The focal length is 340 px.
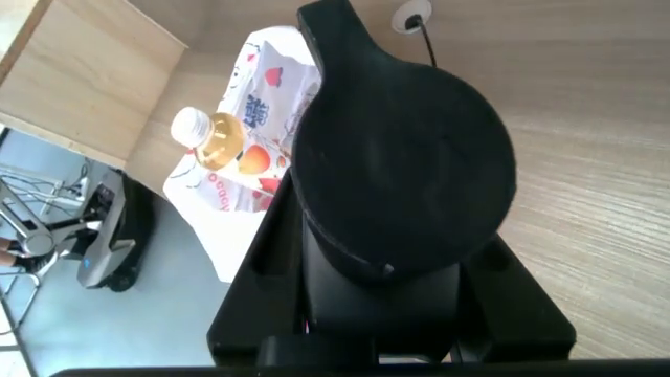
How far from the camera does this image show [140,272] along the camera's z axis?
6.106 ft

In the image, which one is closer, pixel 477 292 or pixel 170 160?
pixel 477 292

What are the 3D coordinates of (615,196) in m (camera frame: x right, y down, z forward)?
(0.243, 0.009, 0.294)

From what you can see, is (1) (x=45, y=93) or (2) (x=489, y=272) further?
(1) (x=45, y=93)

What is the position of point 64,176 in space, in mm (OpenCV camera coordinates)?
(-2291, -82, 2851)

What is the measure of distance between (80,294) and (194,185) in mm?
2269

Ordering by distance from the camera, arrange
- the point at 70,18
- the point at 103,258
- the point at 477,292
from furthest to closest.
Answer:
the point at 103,258, the point at 70,18, the point at 477,292

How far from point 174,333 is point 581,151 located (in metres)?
1.735

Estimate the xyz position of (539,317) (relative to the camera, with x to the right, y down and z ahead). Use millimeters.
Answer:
(45, 29, 74)

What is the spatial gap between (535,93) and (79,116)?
83.6cm

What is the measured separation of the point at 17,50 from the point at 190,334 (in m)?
1.271

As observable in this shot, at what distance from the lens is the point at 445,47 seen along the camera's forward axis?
1.451ft

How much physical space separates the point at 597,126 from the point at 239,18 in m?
0.709

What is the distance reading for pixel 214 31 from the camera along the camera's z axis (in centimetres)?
79.1

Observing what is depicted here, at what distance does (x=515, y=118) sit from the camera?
1.189ft

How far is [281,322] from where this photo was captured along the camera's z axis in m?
0.071

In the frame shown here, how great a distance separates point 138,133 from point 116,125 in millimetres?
50

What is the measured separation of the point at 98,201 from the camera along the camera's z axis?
76.76 inches

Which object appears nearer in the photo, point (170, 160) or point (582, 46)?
point (582, 46)

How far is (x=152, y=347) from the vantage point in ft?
5.281

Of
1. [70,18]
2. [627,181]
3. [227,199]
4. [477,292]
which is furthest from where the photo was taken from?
[70,18]

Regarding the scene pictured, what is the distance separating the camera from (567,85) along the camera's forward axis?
1.136ft

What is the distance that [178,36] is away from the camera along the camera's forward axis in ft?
2.583
